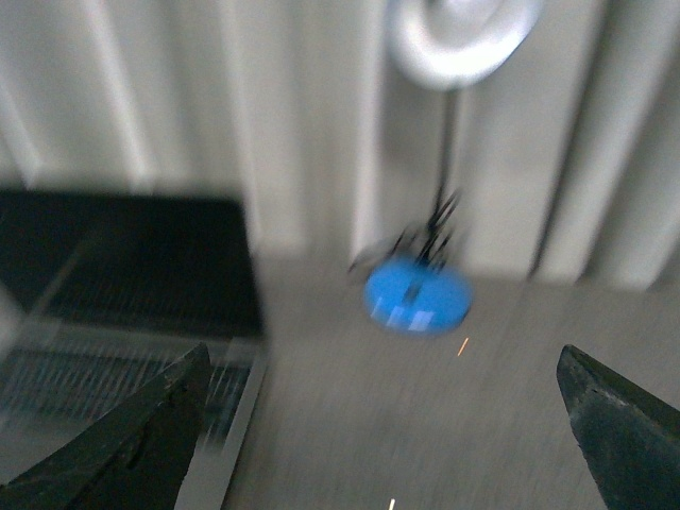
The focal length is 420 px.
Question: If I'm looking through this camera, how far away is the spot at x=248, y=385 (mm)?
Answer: 429 mm

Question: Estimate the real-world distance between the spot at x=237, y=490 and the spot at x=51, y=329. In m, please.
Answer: 0.301 m

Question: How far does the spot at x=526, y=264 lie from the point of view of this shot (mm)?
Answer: 618 mm

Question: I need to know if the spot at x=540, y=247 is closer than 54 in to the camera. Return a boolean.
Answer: true

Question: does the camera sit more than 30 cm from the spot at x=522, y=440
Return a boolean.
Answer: true

